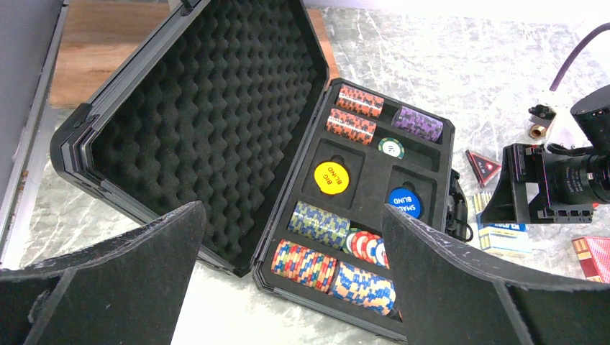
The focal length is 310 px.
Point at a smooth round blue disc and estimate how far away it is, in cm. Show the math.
Position in the image: (403, 199)
Endpoints: (391, 192), (421, 208)
Size in the image = √((421 − 391)² + (208 − 192)²) = 34 px
Physical size ≈ 4.6 cm
Depth = focal length × physical size ÷ size in the image = 310 × 4.6 ÷ 34 = 41.9 cm
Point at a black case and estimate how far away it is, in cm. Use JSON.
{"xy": [198, 129], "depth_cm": 29.4}
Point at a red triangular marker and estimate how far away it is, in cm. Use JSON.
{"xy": [485, 167], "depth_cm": 51.9}
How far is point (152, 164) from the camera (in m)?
0.253
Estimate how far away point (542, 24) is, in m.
0.773
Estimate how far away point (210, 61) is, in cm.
29.7
